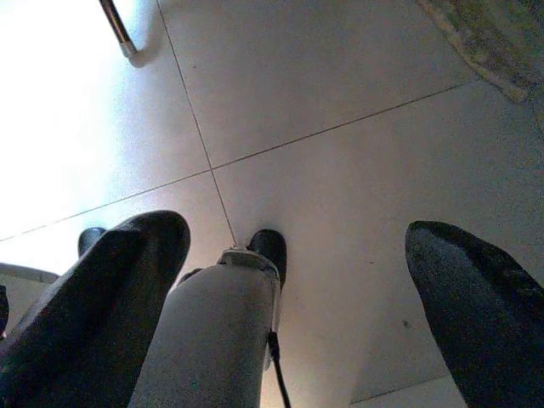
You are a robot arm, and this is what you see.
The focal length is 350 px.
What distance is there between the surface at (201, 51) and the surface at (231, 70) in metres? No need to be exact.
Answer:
0.06
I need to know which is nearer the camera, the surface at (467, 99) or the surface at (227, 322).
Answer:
surface at (227, 322)
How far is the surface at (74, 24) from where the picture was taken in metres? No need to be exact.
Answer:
0.61
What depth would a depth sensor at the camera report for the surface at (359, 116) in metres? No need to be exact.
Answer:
0.59
